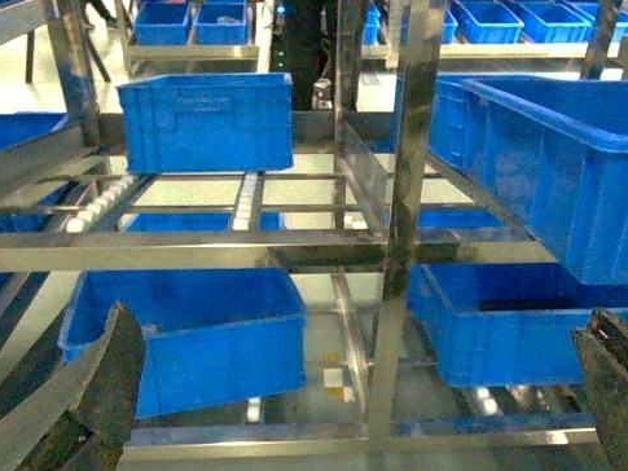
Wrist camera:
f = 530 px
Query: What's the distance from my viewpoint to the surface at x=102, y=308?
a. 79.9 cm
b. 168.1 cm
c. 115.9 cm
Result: c
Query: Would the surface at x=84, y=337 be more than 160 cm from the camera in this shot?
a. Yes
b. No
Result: b
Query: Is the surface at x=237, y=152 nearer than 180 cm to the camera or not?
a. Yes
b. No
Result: a
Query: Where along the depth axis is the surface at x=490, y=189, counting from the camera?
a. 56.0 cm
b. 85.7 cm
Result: b
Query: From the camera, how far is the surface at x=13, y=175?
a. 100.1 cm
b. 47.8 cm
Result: a
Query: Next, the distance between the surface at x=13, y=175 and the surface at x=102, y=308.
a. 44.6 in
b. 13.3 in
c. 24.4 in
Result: b
